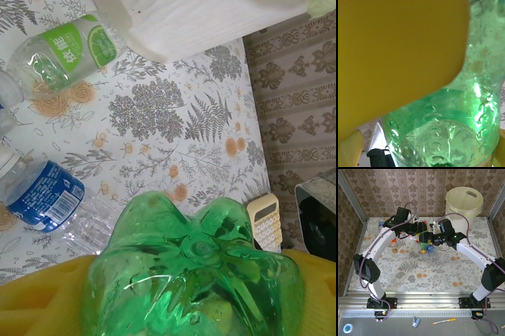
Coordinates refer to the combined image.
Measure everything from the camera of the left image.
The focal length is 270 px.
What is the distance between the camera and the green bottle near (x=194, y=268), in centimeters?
6.7 cm.

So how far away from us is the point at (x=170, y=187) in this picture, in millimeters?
448 mm.

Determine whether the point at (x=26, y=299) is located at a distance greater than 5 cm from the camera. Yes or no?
Yes.

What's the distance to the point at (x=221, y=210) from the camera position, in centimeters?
8.5 cm.

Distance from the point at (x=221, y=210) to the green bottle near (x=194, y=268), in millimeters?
24 mm.

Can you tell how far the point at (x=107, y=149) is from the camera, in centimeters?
37.6 cm.

